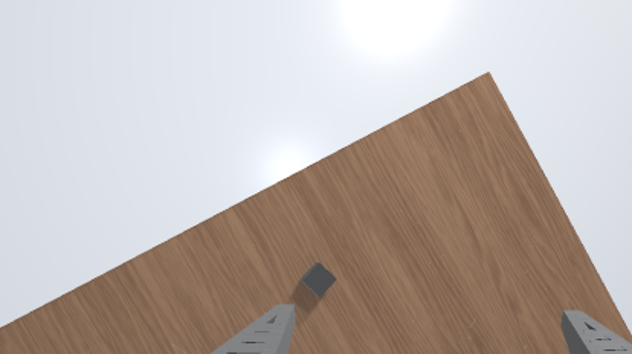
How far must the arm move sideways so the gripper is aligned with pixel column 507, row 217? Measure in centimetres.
9.1 cm right.

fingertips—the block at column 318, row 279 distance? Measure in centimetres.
27.3 cm.

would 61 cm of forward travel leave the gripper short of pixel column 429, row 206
No.

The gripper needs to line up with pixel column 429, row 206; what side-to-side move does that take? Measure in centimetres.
2.0 cm right.

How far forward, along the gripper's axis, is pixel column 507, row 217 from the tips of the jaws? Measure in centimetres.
31.2 cm.

